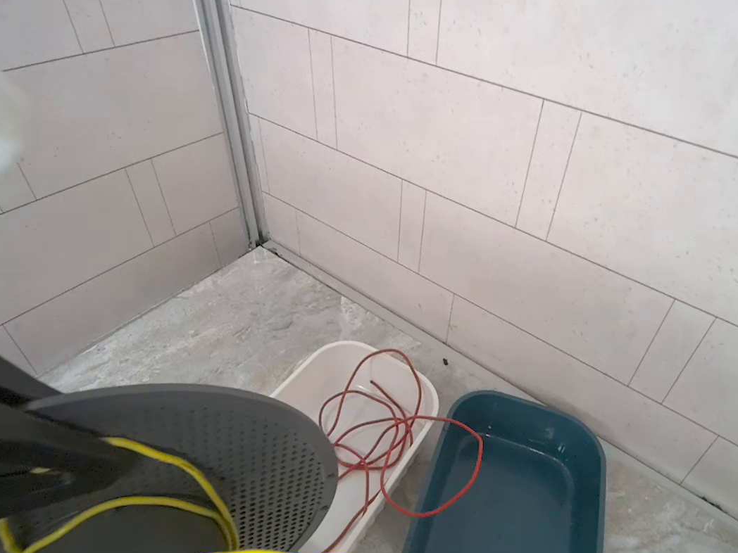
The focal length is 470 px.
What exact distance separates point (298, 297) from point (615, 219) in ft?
1.494

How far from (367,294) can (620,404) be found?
0.397 m

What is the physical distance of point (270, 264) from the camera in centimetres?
79.3

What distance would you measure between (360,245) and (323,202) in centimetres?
8.4

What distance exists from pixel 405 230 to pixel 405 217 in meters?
0.019

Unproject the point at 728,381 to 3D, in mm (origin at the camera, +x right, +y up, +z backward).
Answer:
(355, -97, -435)

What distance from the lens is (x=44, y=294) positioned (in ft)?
2.172

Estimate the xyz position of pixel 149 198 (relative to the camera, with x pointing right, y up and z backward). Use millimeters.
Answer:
(-314, 101, -726)

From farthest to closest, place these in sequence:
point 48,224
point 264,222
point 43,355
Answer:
1. point 264,222
2. point 43,355
3. point 48,224

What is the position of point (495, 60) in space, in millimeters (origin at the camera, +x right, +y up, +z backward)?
(122, 190, -465)

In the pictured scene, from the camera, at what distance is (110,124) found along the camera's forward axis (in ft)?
2.146

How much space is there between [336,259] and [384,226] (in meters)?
0.138

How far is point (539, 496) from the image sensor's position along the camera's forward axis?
1.586ft

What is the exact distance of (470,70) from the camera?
48.6 cm

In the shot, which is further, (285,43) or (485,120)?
(285,43)

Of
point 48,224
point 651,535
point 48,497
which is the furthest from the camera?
point 48,224

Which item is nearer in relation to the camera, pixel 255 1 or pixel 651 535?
pixel 651 535

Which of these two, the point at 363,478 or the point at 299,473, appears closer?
the point at 299,473

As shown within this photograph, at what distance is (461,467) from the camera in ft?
1.671

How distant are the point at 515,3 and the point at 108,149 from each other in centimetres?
52.5

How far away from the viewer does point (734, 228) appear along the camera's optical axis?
382mm

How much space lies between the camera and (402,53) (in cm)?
53.3

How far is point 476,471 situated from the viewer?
1.620 ft
